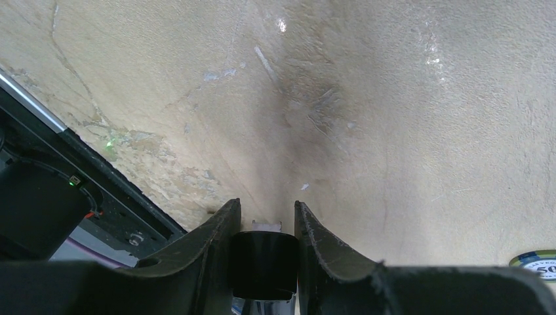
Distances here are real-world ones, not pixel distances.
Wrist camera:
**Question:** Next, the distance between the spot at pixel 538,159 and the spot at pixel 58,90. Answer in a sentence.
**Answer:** That's roughly 0.266 m.

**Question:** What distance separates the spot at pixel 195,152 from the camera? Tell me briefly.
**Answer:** Roughly 0.184 m from the viewpoint.

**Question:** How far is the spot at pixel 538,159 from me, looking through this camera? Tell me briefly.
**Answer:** Depth: 0.131 m.

